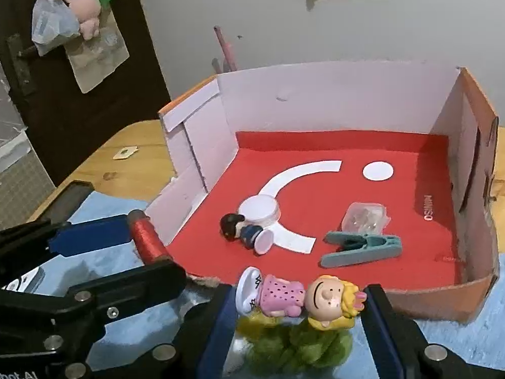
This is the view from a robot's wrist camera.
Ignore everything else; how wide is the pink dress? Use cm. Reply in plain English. The real width of the pink dress is roughly 1.9cm.
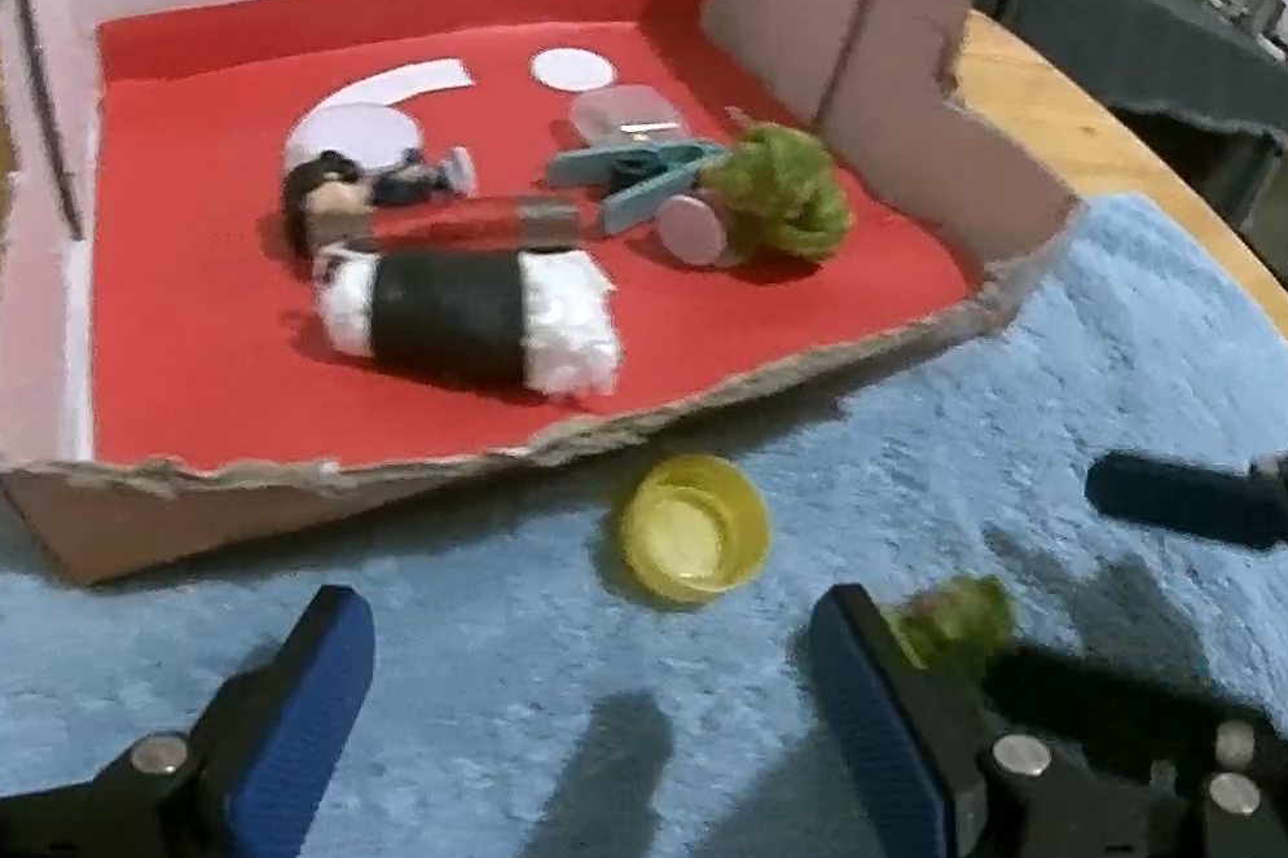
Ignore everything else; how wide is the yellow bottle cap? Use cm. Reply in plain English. The real width of the yellow bottle cap is roughly 3.4cm.
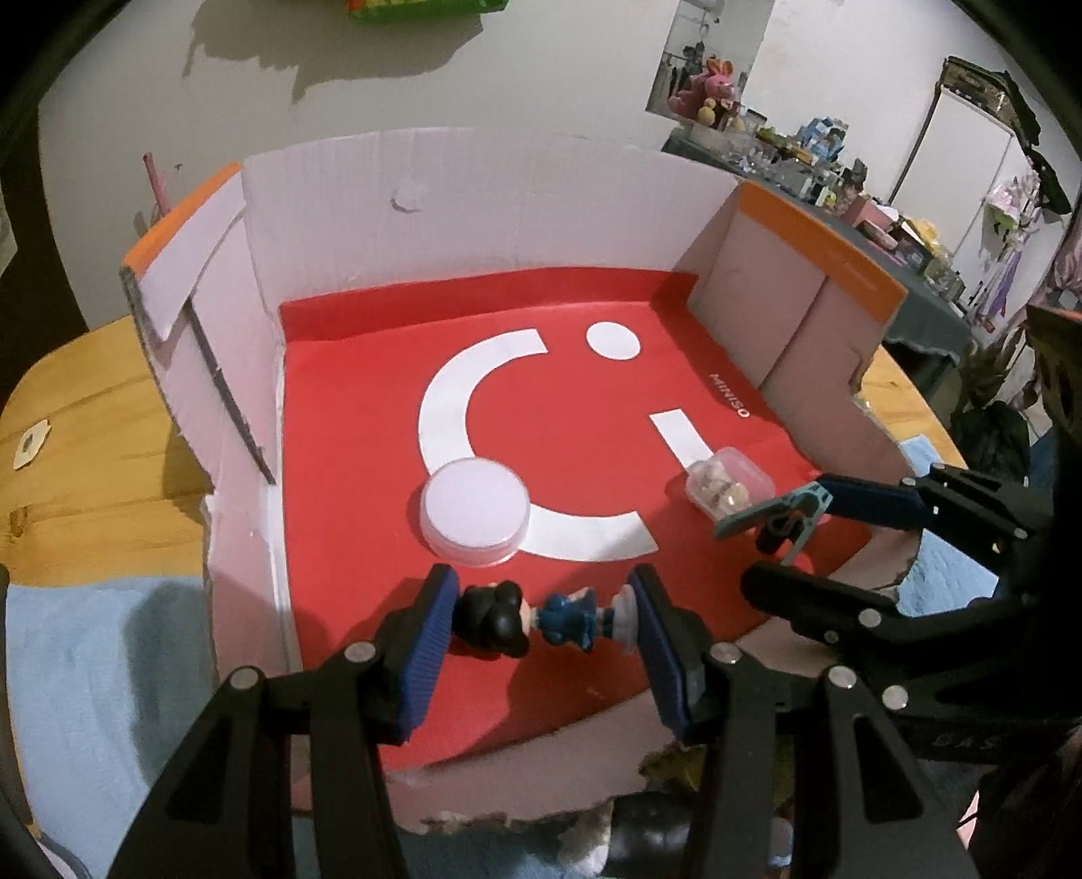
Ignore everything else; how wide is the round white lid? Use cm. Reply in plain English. The real width of the round white lid is roughly 3.8cm.
